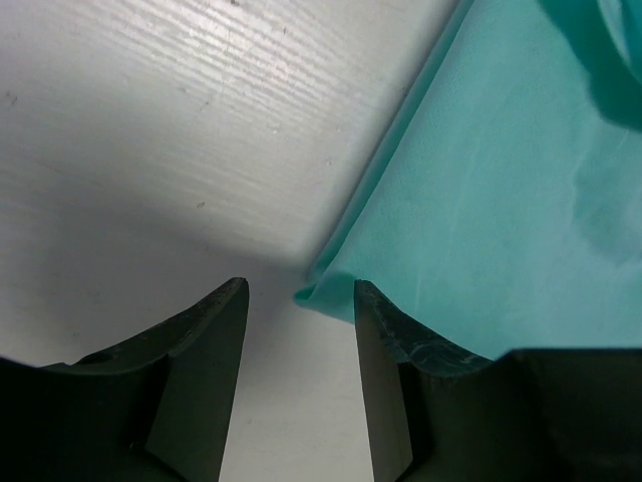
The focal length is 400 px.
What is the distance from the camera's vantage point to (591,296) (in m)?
0.25

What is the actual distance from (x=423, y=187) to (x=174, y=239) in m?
0.11

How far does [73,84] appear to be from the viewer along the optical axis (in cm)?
12.1

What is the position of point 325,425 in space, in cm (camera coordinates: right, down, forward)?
(0.7, 9.8, 21.3)

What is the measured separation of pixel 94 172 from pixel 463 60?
150 mm

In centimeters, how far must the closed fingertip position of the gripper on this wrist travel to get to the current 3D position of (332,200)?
4.3

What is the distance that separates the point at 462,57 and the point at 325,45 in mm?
61

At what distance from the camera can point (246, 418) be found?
0.627ft

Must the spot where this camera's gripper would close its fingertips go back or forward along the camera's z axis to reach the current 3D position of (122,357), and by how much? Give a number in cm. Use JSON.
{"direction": "back", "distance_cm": 7.3}

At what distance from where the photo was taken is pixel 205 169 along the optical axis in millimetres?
145

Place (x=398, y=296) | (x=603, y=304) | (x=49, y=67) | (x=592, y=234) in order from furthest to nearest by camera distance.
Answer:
(x=603, y=304)
(x=592, y=234)
(x=398, y=296)
(x=49, y=67)

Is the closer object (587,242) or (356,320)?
(356,320)

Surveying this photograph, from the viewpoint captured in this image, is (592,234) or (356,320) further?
(592,234)

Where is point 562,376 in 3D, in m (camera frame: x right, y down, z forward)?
(0.021, 0.011, 0.033)

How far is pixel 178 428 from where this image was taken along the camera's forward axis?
0.257 ft

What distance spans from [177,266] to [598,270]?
0.24 m

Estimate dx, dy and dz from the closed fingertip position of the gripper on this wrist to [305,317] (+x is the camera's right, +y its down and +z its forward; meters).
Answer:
(0.002, 0.017, 0.034)

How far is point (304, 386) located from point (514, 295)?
0.424 ft

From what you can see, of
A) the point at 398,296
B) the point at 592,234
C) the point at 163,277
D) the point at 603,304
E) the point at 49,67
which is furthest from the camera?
the point at 603,304

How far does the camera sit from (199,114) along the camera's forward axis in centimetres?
13.8

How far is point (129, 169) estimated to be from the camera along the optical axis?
135mm

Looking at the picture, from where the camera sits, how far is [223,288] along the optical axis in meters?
0.13

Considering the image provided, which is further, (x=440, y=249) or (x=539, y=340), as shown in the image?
(x=539, y=340)

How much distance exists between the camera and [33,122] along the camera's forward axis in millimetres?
121

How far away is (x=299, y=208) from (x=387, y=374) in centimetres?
9.5

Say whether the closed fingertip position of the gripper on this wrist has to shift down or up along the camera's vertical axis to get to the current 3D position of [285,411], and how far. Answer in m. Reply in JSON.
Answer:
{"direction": "down", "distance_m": 0.068}

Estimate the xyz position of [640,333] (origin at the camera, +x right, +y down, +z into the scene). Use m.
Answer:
(0.232, 0.063, 0.276)
